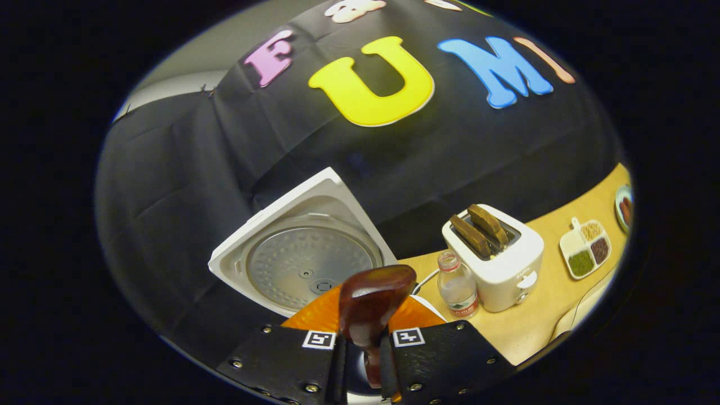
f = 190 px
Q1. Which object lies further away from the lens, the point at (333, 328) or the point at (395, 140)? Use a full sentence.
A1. Of the point at (333, 328) and the point at (395, 140), the camera is farther from the point at (395, 140).

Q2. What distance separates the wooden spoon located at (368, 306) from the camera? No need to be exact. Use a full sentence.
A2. The camera is separated from the wooden spoon located at (368, 306) by 6 cm.

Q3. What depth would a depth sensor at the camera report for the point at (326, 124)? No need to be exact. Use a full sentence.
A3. The point at (326, 124) has a depth from the camera of 50 cm.

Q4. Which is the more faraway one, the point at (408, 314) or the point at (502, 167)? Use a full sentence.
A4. Comparing how far the point at (408, 314) and the point at (502, 167) are from the camera, the farther is the point at (502, 167).

